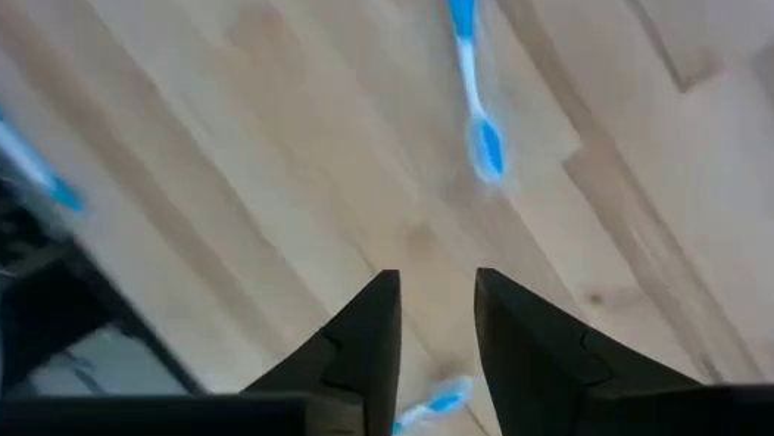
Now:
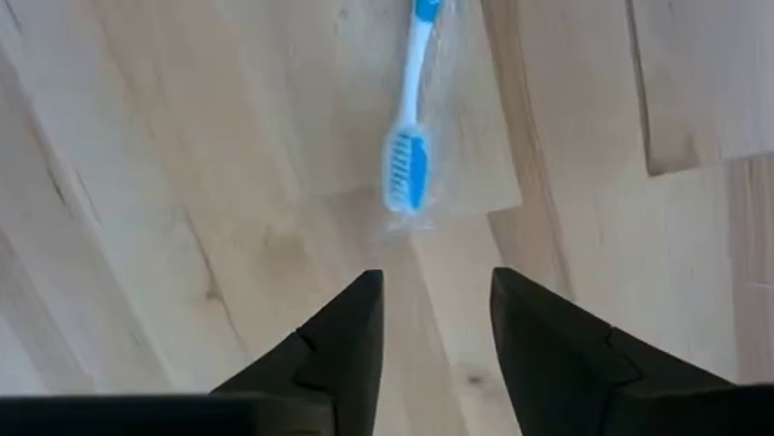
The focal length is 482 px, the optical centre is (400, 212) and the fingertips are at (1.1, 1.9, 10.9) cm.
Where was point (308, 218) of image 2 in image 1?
[428, 207]
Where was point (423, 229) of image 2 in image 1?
[513, 187]
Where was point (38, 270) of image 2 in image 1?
[252, 287]
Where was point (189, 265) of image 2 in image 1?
[357, 268]
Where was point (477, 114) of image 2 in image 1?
[524, 90]
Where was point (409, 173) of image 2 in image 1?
[488, 149]
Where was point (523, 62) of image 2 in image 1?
[546, 40]
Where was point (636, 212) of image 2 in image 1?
[682, 125]
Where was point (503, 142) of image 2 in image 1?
[552, 101]
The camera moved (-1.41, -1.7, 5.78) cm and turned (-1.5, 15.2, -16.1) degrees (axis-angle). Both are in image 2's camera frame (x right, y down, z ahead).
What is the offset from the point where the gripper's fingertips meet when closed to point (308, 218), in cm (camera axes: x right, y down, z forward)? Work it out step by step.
Same point in image 1: (428, 207)
Lens distortion: small
With the camera's turn undone = (428, 207) rotated by (1.5, -15.2, 16.1) degrees = (302, 184)
Parallax in y = 184 − 218 = -34 px
Pixels from centre = 184 − 212 = -28 px
Depth = (focal length × move down − pixels from centre × move ahead) ÷ parallax = (482 × (-1.7) − (-28) × 5.78) ÷ (-34) = (-819.4 − (-161.84)) ÷ (-34) = -657.56 ÷ (-34) = 19.3 cm
Right of the camera = (x − centre x) × depth ÷ focal length = (308 − 400) × 19.3 ÷ 482 = -3.7 cm
Down from the camera = (y − centre y) × depth ÷ focal length = (218 − 212) × 19.3 ÷ 482 = 0.2 cm
Offset = (right, down, depth) − fingertips = (-3.7, 0.2, 19.3) − (1.1, 1.9, 10.9) = (-4.8, -1.7, 8.4) cm
Between the fingers? no
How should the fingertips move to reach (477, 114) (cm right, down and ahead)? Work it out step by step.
Same point in image 1: (524, 90)
Lens distortion: small
With the camera's turn undone = (524, 90) rotated by (1.5, -15.2, 16.1) degrees = (425, 102)
Parallax in x = 425 − 477 = -52 px
Pixels from centre = 425 − 400 = 25 px
Depth = (focal length × move right − pixels from centre × move ahead) ÷ parallax = (482 × (-1.41) − 25 × 5.78) ÷ (-52) = (-679.62 − 144.5) ÷ (-52) = -824.12 ÷ (-52) = 15.8 cm
Right of the camera = (x − centre x) × depth ÷ focal length = (477 − 400) × 15.8 ÷ 482 = 2.5 cm
Down from the camera = (y − centre y) × depth ÷ focal length = (114 − 212) × 15.8 ÷ 482 = -3.2 cm
Offset = (right, down, depth) − fingertips = (2.5, -3.2, 15.8) − (1.1, 1.9, 10.9) = (1.4, -5.1, 4.9) cm
Between the fingers? no
